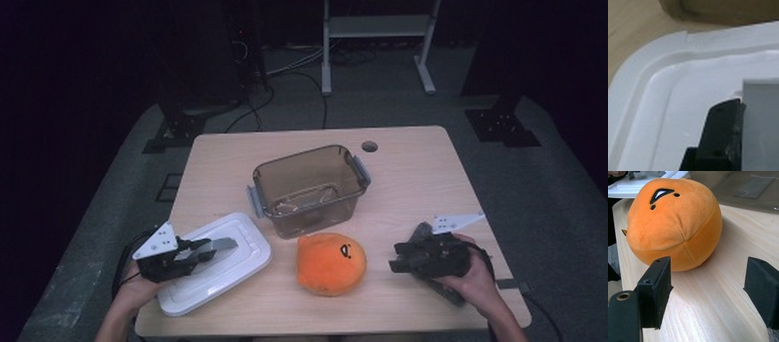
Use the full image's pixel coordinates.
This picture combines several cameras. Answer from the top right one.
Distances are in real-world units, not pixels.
| point-to-point distance the point at (631, 81)–the point at (697, 167) | 16.4 cm |
| the point at (631, 81) depth from viewpoint | 23.4 cm |
| nearer item, the point at (758, 0) vs the point at (697, 167) | The point at (697, 167) |
| distance between the point at (671, 55) and the point at (673, 91) | 2.9 cm |
| depth excess of the point at (671, 55) over the point at (754, 104) | 13.5 cm |
| range to the point at (750, 10) | 25.2 cm |
| the point at (673, 91) distance from lens | 22.9 cm |
